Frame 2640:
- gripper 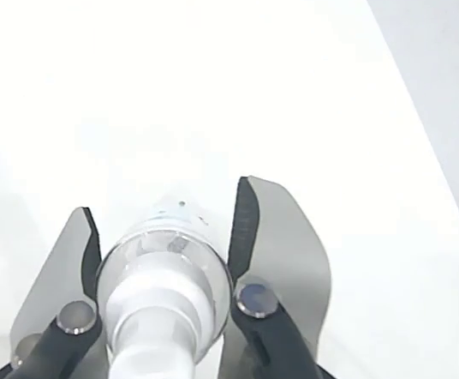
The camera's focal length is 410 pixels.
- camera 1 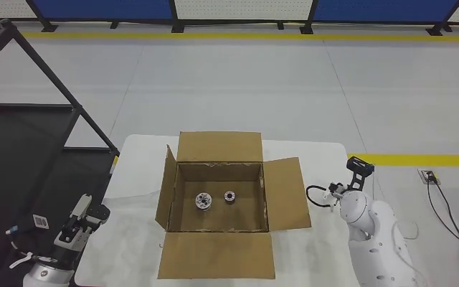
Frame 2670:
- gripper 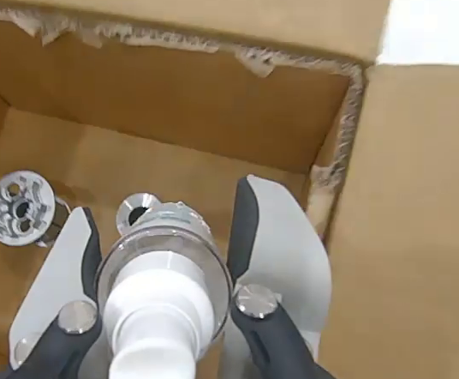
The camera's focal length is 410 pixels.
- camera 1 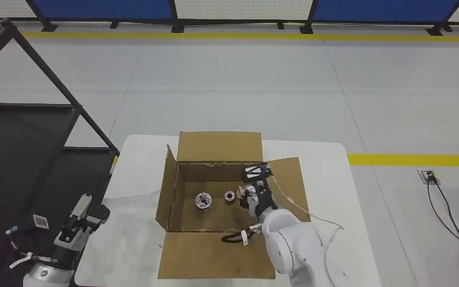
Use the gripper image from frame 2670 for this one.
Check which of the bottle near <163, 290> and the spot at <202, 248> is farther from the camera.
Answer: The spot at <202, 248> is farther.
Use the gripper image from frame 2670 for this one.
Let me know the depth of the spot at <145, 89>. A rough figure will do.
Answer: Somewhere near 28 cm.
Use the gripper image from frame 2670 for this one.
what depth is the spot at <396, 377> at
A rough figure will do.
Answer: Approximately 16 cm.
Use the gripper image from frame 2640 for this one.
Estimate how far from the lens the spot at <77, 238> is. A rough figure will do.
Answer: I'd say 11 cm.
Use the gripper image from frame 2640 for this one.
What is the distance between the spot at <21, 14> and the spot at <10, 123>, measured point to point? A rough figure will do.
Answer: Looks like 6 cm.
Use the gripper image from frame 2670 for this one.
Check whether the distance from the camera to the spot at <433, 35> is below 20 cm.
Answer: no
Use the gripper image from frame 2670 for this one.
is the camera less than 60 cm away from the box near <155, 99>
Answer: yes
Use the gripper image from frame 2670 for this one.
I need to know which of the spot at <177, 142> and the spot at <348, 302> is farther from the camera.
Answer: I think the spot at <177, 142>.
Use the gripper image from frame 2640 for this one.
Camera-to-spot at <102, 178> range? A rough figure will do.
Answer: 22 cm or so.
